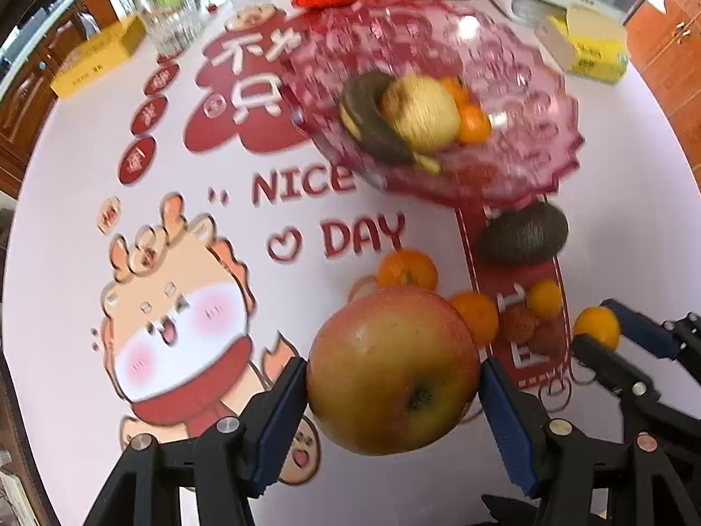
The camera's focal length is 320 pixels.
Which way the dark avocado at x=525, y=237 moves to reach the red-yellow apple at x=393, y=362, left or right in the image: left.
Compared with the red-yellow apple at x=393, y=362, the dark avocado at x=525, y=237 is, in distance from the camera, farther.
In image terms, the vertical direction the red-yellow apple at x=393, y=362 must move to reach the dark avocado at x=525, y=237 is up.
